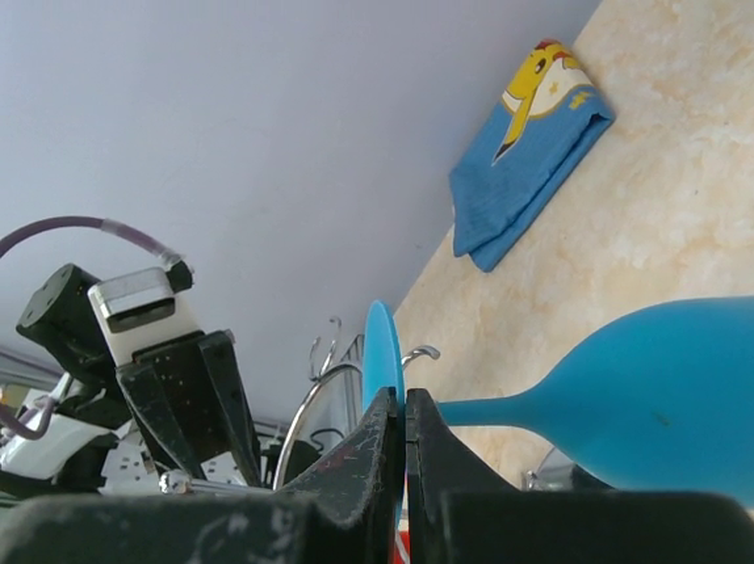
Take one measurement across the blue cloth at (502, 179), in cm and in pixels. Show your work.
True size ~ 22.0 cm
Endpoints: (455, 239), (575, 86)
Size in the image = sqrt((575 - 455)**2 + (239 - 86)**2) = 194 px
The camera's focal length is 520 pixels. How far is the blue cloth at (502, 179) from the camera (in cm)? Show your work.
Distance = focal length * true size / size in the image = 520 * 22.0 / 194 = 59.0 cm
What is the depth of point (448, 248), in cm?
75.7
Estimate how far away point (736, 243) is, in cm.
36.5
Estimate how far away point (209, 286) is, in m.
0.843
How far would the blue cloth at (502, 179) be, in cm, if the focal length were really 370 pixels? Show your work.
Distance = focal length * true size / size in the image = 370 * 22.0 / 194 = 42.0 cm
